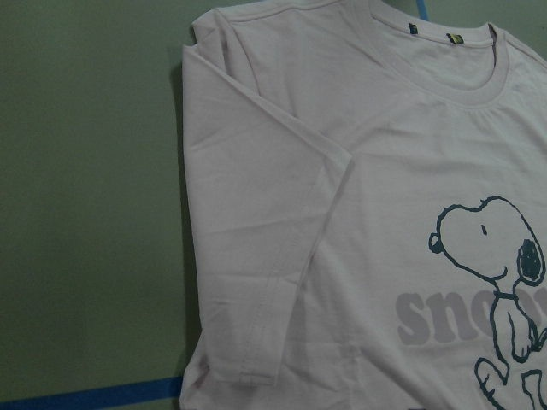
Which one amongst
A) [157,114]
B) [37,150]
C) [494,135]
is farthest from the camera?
[494,135]

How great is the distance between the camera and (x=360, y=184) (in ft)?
0.97

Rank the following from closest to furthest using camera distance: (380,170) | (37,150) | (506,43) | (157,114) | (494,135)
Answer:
(37,150) → (157,114) → (380,170) → (494,135) → (506,43)

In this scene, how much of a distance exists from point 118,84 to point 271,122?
0.10 meters

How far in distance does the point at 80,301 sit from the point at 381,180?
8.65 inches

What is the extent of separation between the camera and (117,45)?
0.26 metres

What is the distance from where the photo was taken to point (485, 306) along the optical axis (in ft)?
1.00

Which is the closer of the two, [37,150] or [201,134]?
[37,150]

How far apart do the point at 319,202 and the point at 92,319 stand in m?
0.16

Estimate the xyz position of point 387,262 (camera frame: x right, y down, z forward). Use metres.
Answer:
(0.081, 0.040, 0.284)

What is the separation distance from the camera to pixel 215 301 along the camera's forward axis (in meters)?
0.23

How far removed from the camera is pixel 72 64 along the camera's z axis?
0.25 metres

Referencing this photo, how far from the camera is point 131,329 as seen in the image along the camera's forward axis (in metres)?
0.22

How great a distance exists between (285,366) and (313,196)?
113mm

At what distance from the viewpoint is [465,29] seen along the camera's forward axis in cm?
40.3

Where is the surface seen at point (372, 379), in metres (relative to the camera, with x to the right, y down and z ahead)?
(0.063, 0.110, 0.254)

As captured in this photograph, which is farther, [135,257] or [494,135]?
[494,135]

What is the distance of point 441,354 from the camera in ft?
0.91

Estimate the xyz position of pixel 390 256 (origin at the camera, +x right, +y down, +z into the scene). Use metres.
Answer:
(0.084, 0.036, 0.287)

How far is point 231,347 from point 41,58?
8.19 inches

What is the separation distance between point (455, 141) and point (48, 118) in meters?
0.31

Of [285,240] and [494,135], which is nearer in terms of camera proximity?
[285,240]

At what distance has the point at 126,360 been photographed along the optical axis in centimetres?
21.1
